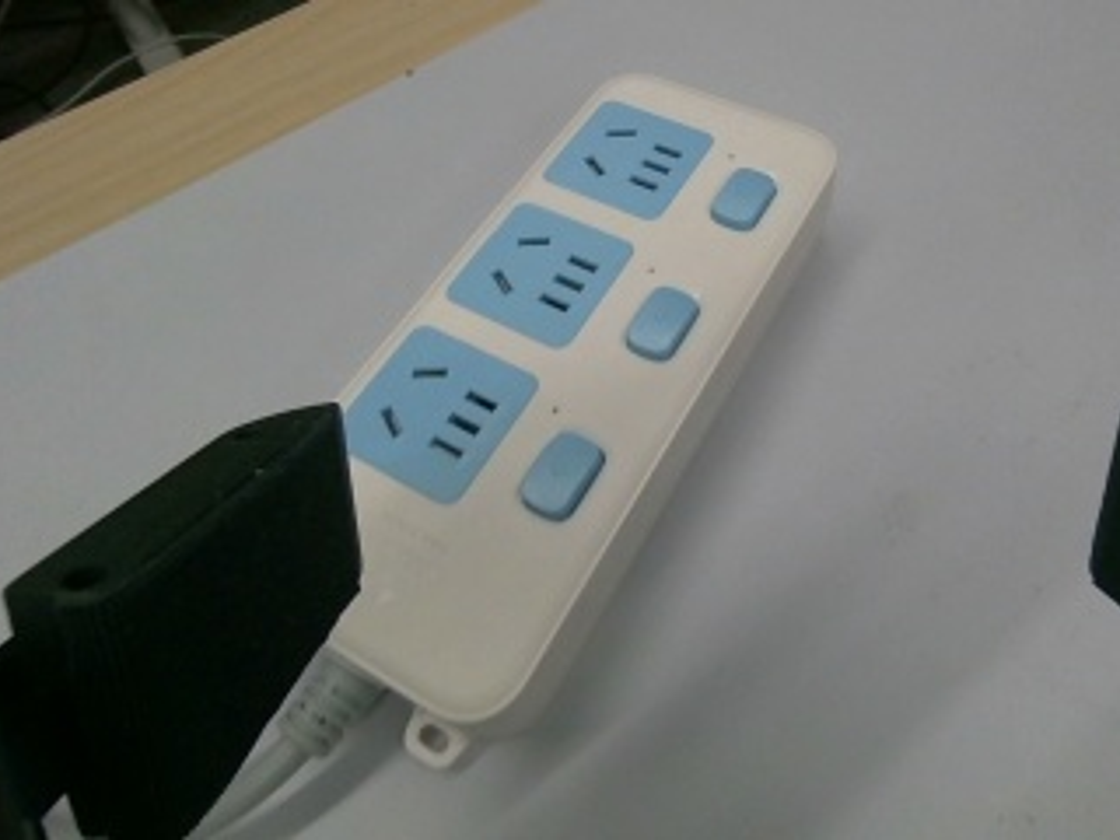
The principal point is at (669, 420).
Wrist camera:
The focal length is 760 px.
Question: Locate the power strip in 3D relative to the camera. Output x, y, z in cm, where the axes are x right, y down, z forward.
Answer: (-3.0, -0.4, 16.5)

Question: Estimate where the small blue switch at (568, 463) is relative to the camera in 3D, returning x, y, z in cm with axes x right, y down, z forward.
Answer: (-2.1, 0.9, 15.6)

